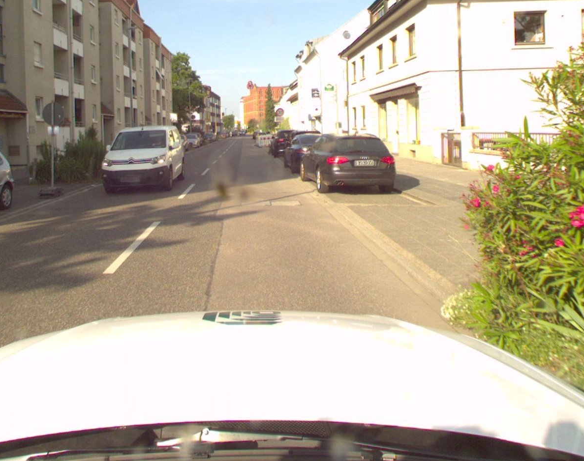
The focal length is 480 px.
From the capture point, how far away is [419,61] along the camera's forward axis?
20.3 metres

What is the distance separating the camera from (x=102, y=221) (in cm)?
807

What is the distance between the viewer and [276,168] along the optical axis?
1935 cm

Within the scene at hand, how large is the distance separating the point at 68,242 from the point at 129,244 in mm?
997

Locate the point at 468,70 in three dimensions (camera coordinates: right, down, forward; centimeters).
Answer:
(711, -644, 1944)

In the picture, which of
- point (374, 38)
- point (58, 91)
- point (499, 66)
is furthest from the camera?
point (374, 38)

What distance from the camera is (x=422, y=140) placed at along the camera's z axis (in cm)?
2102

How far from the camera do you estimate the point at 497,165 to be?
11.5ft

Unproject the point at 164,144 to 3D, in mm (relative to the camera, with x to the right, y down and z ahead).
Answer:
(-3859, -2503, 13839)

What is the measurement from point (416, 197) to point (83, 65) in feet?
86.3

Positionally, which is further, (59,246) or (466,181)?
(59,246)

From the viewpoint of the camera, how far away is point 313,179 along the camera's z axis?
1451cm

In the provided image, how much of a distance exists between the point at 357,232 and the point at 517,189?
3.98 m

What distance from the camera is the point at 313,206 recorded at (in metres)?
9.83

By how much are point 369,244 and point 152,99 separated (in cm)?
5042

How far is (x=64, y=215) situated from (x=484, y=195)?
8.10 metres

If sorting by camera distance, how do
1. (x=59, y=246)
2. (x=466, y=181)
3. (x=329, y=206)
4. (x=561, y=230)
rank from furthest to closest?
1. (x=329, y=206)
2. (x=59, y=246)
3. (x=466, y=181)
4. (x=561, y=230)

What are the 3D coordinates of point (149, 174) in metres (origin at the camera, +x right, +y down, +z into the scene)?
(-3.78, -1.43, 12.22)

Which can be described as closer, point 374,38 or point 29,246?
point 29,246

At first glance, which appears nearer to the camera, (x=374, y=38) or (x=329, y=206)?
(x=329, y=206)

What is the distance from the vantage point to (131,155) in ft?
40.1

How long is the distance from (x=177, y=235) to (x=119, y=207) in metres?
3.54

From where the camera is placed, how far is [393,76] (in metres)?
24.0
